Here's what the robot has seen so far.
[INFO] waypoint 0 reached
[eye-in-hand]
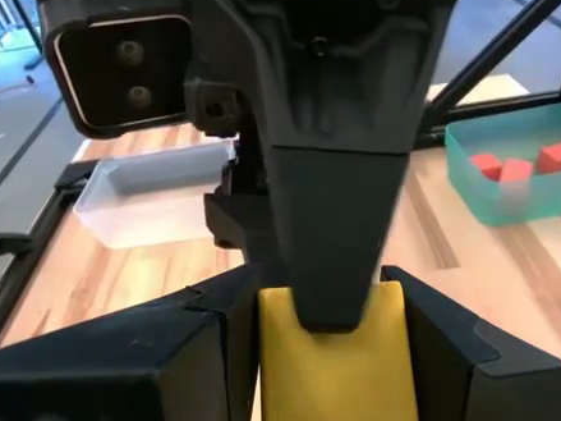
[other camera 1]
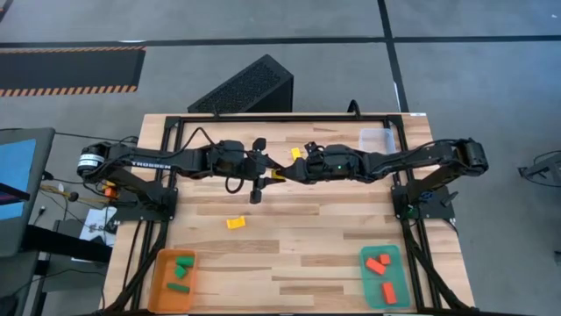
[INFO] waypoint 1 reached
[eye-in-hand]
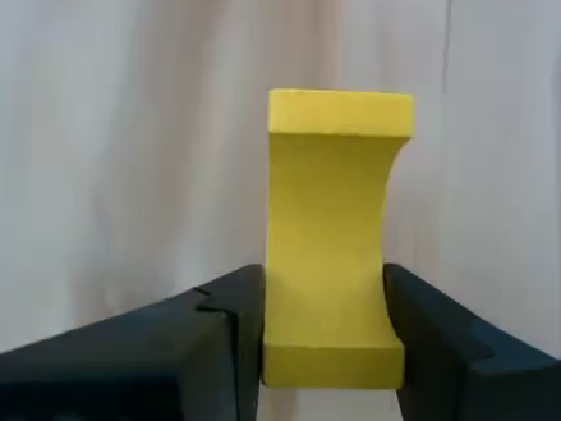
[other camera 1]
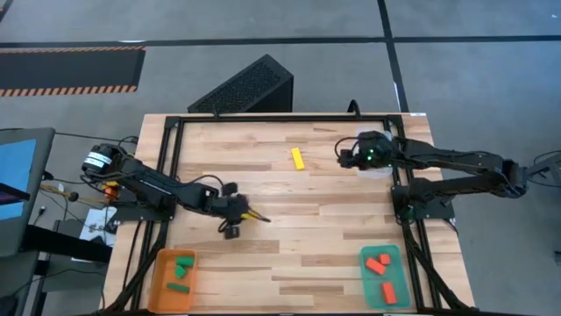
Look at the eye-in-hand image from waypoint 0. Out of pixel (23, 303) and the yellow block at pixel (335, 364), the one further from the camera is pixel (23, 303).
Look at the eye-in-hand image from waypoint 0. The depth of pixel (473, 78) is 518 mm.
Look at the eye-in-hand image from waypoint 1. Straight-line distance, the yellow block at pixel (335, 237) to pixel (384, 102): 31 mm.
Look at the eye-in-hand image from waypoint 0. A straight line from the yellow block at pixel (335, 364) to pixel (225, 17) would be 75 mm long.
